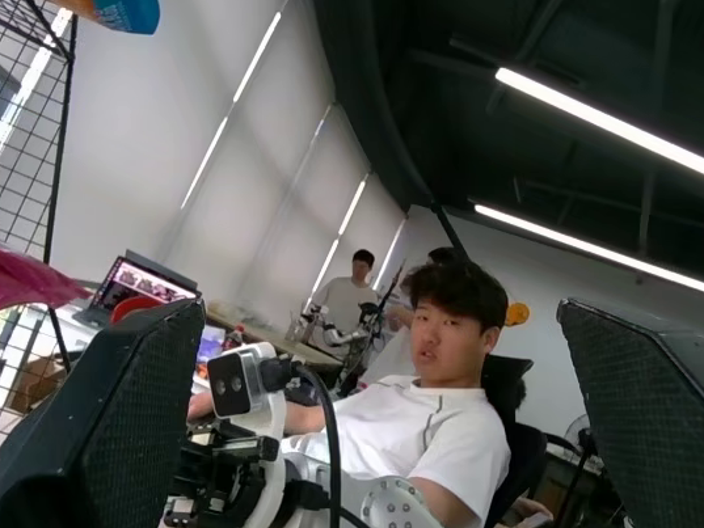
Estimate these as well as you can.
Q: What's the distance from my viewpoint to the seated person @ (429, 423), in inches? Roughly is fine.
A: 37 in.
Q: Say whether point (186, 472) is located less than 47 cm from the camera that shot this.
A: Yes.
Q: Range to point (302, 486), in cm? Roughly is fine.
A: 31 cm.
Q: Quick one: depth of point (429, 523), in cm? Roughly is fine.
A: 34 cm.
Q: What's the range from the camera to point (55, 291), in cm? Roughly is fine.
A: 24 cm.
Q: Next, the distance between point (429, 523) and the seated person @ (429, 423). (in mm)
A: 632 mm.
